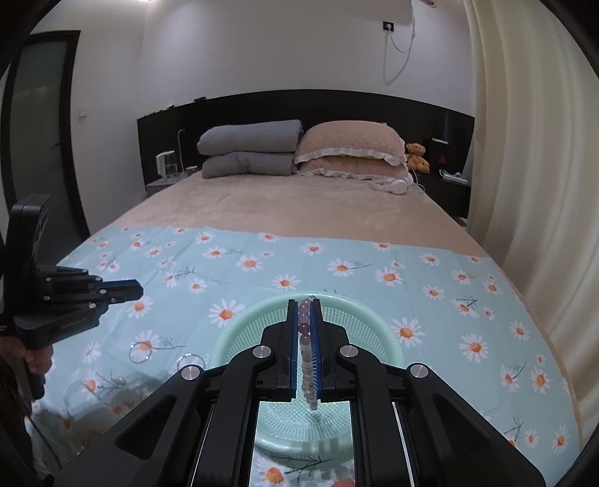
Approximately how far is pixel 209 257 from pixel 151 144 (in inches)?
78.63

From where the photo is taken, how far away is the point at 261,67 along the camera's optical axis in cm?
136.2

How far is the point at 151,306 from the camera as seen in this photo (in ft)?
1.195

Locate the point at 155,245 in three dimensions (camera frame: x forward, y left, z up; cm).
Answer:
(57.9, 41.8, 1.1)

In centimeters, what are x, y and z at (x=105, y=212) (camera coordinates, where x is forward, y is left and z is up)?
(149.0, 171.7, 31.9)

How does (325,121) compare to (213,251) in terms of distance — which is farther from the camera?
(325,121)

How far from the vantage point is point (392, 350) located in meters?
0.219

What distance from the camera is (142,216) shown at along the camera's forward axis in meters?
0.816

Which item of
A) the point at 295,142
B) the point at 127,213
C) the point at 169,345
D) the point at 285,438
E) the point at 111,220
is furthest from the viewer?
the point at 111,220

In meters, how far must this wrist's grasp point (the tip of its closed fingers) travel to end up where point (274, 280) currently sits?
0.331

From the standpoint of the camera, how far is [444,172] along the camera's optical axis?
134.2cm

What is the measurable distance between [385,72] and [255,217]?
153.5 centimetres

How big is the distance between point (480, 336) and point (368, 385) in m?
0.388

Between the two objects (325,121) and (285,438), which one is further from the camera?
(325,121)

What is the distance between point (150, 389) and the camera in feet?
0.749

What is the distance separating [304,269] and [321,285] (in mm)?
62

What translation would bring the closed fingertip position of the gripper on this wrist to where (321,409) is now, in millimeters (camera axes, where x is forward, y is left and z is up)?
(102, -27, -159)

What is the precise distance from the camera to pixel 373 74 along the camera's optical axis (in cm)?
127.8

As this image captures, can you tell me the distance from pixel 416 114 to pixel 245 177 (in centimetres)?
132.6

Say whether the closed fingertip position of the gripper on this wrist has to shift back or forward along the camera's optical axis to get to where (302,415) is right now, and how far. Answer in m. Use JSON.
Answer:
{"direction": "forward", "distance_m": 0.096}

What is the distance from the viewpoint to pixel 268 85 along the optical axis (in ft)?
4.682

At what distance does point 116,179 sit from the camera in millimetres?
1563

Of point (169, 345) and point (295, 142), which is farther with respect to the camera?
point (295, 142)

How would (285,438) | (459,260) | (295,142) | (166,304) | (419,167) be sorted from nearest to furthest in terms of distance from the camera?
(285,438)
(166,304)
(459,260)
(295,142)
(419,167)

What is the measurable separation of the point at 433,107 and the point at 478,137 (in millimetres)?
453

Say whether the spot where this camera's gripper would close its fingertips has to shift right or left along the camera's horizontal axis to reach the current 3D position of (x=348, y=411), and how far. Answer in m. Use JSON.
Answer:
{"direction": "right", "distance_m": 0.060}

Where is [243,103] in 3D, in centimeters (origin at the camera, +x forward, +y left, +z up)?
(147.7, 42.4, 111.7)
